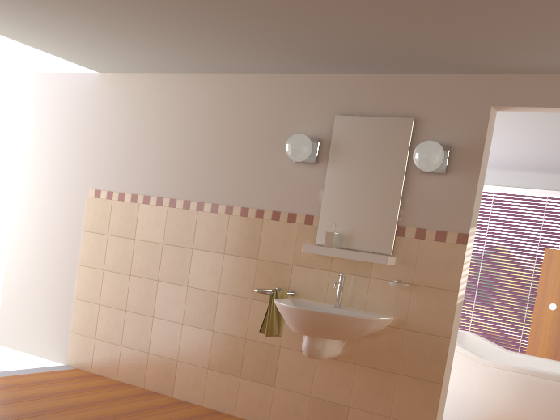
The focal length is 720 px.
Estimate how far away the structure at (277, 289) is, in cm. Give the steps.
Opposite edges: (253, 290), (295, 292)
Physical size ≈ 26.0 cm
Apparent size = √((295 - 253)² + (292 - 290)²) = 42 px
Depth = focal length · physical size / apparent size = 720 · 26.0 / 42 = 445.7 cm
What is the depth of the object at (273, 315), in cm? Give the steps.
Opposite edges: (277, 288), (270, 336)
Physical size ≈ 30.4 cm
Apparent size = √((277 - 270)² + (336 - 288)²) = 49 px
Depth = focal length · physical size / apparent size = 720 · 30.4 / 49 = 446.7 cm
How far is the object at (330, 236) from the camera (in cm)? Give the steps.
Opposite edges: (334, 224), (331, 247)
Physical size ≈ 14.5 cm
Apparent size = √((334 - 331)² + (247 - 224)²) = 23 px
Depth = focal length · physical size / apparent size = 720 · 14.5 / 23 = 453.9 cm
